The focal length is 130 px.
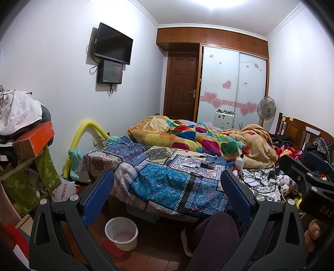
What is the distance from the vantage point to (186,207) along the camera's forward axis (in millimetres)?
526

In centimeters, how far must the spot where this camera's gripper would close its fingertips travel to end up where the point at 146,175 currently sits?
52.4

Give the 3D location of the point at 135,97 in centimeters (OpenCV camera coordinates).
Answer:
(-57.3, -65.0, 215.7)

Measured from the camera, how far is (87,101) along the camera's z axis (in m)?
1.194

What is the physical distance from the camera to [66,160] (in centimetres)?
99.8

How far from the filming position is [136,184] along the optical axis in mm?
590

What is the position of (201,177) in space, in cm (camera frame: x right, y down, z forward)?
(17.5, 21.9, 61.8)

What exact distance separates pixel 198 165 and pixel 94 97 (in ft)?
4.367

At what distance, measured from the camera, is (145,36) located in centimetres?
193.1

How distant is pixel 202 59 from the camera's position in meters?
2.247

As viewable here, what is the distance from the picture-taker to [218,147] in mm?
930

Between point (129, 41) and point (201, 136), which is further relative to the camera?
point (129, 41)

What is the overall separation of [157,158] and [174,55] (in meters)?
3.125

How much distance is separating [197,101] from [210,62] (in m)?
0.890

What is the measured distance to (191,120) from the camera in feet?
10.582

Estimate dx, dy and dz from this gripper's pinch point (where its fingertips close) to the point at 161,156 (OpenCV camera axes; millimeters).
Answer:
(-36, 106, 683)

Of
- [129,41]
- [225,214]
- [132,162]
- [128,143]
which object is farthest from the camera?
[129,41]

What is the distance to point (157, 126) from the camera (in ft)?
3.880

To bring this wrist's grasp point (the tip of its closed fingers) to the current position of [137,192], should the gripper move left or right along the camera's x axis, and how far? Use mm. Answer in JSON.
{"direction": "left", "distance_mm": 147}

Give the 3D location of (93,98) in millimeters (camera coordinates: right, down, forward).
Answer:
(-858, -424, 1277)

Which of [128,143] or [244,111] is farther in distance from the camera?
[244,111]

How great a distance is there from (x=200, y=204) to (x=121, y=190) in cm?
39.8

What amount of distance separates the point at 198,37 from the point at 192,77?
1.067 metres

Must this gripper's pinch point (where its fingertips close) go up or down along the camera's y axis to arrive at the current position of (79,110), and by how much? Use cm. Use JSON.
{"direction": "up", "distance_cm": 29.2}

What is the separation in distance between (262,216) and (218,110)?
2440mm

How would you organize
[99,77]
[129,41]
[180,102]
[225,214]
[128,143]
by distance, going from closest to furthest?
[225,214], [128,143], [99,77], [129,41], [180,102]

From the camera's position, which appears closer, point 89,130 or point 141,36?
point 89,130
